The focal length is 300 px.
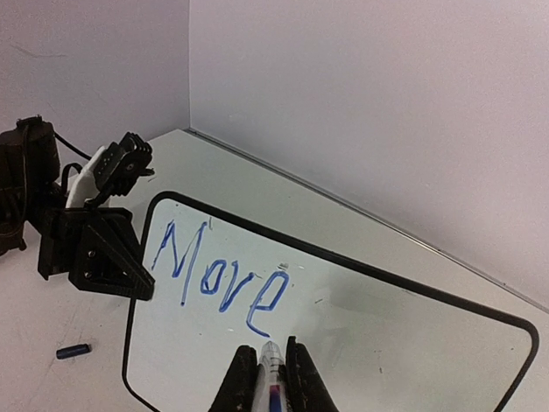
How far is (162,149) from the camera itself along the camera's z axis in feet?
2.194

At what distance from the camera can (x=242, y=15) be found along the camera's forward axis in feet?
1.767

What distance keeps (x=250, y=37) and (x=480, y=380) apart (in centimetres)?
65.0

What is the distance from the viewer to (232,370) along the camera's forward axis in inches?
2.92

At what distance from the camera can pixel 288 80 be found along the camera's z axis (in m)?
0.555

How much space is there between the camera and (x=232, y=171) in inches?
24.14

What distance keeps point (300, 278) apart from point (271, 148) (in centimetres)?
50.4

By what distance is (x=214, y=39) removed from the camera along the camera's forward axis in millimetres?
614

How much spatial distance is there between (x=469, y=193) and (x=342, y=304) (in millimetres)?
383

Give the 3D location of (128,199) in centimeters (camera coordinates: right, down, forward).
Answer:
(-26.9, -1.3, 51.1)

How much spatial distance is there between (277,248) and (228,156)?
0.501 m

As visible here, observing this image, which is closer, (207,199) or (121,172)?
(121,172)

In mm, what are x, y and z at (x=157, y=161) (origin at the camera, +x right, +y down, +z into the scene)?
(-257, -98, 623)

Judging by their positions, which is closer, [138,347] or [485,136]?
[138,347]

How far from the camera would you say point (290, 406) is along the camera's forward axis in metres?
0.065

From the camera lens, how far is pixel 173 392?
0.725 ft

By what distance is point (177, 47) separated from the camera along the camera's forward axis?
2.139ft

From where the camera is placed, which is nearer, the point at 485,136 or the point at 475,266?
the point at 485,136

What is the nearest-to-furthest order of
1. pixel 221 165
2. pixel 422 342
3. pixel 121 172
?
pixel 422 342 → pixel 121 172 → pixel 221 165

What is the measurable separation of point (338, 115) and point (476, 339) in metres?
0.449

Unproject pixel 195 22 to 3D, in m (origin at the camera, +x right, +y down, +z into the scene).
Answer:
(-0.190, -0.448, 0.624)

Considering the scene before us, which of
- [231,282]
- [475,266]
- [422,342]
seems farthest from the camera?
[475,266]

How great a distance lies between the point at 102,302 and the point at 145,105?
1.646ft
